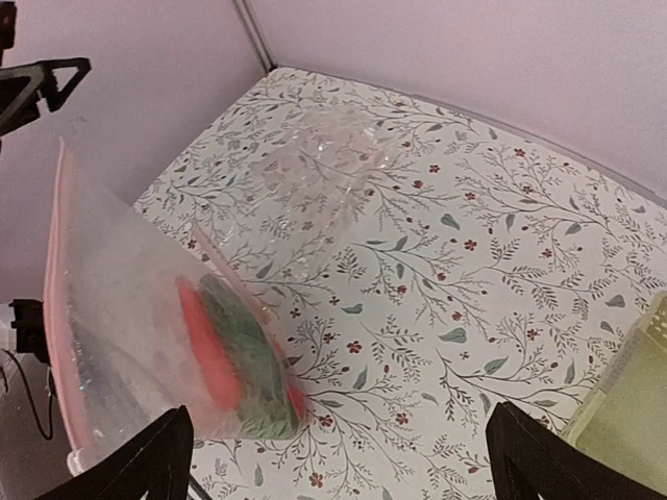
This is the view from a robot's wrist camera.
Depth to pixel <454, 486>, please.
31.1cm
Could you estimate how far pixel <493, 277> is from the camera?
41.9cm
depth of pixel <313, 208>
54.3cm
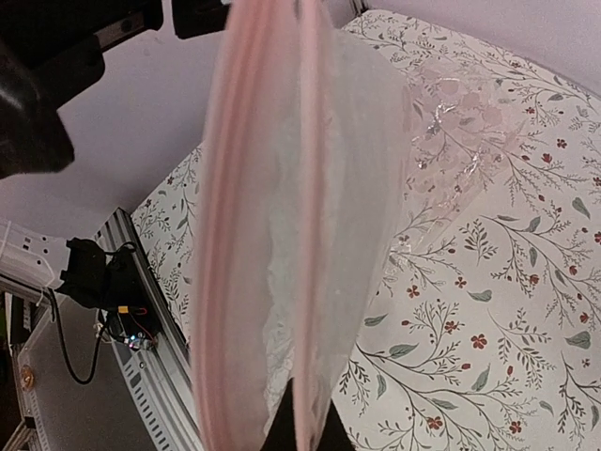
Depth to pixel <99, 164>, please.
53.5cm
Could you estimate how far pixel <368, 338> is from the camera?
33.1cm
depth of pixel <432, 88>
44.8cm
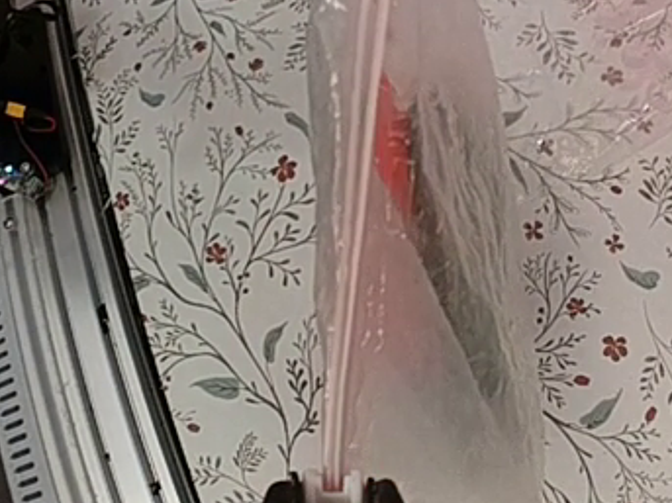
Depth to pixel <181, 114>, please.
50.6cm
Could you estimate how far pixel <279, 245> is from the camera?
45.4cm
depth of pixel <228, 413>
42.1cm
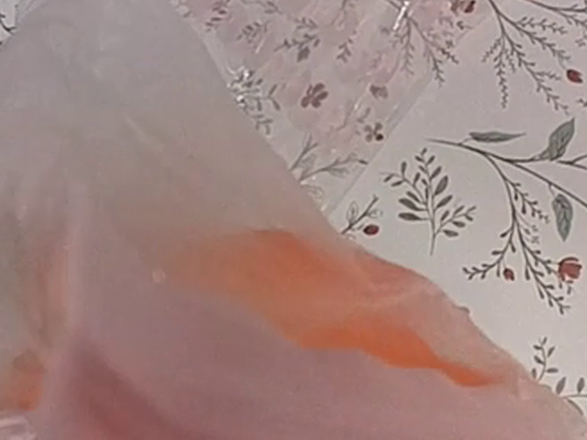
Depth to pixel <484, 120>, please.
31.3cm
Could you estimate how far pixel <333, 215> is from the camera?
32.8cm
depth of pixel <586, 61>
30.1cm
